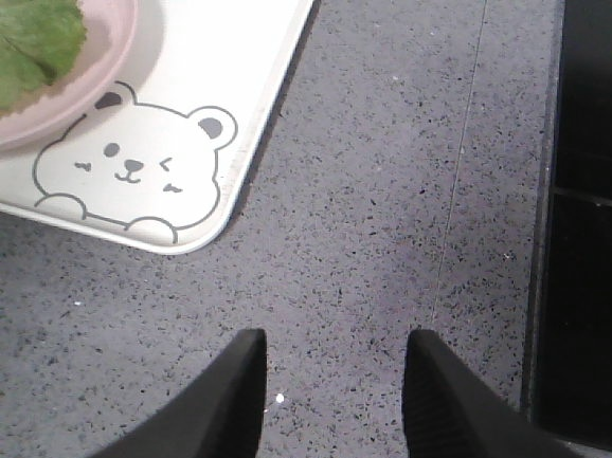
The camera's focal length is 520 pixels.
**Which word wrongly describes where the bear drawing is relative to the leaf, right or left?**
Left

**Working up from the photo's lower edge, would the bear drawing be met sooner than the leaf?**
Yes

**Does nudging the bear drawing on its left side, as the camera sees it, move it farther or closer, relative to the leaf?**
Farther

